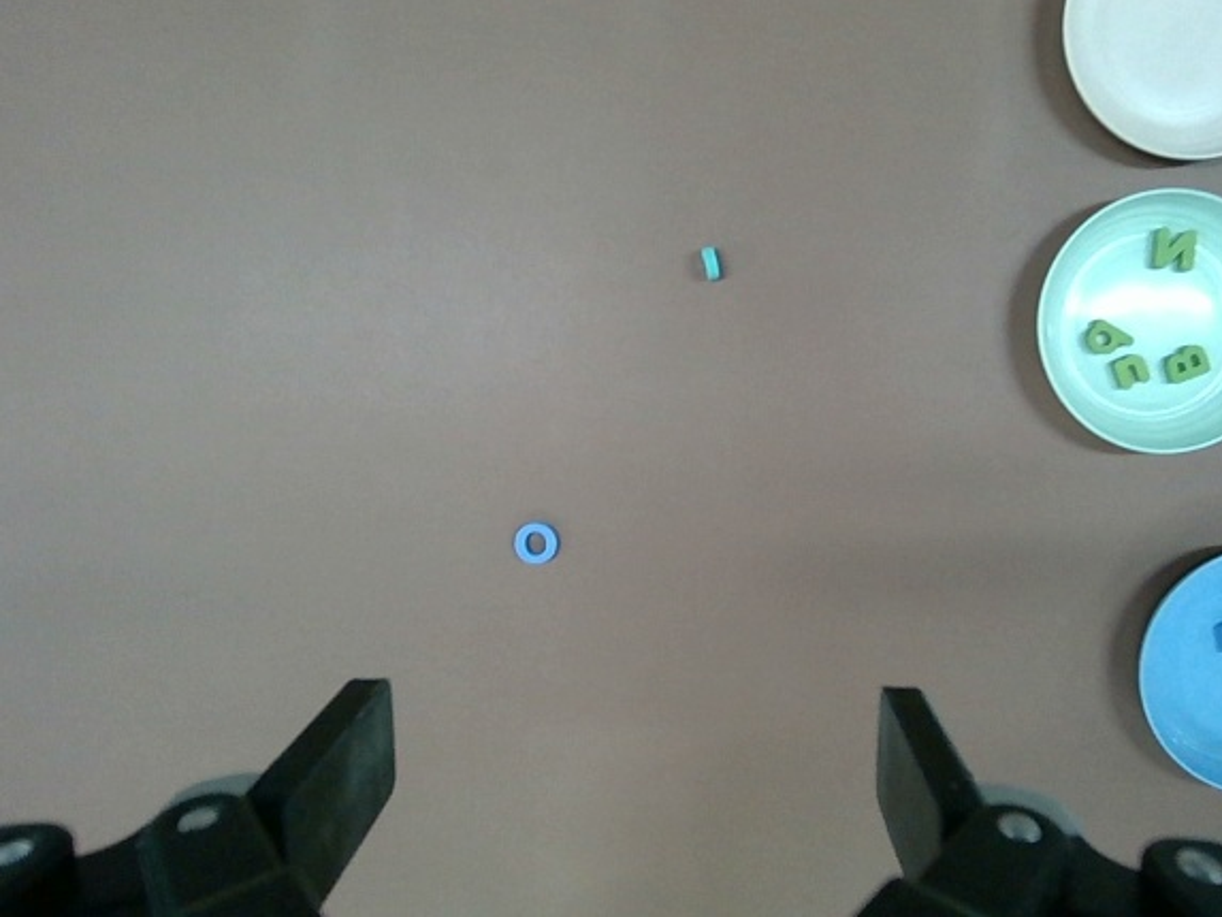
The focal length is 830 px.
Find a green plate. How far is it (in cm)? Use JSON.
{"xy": [1167, 308], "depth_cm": 63.5}
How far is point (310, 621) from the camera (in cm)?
65.6
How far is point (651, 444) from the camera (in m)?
0.65
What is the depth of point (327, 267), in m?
0.64
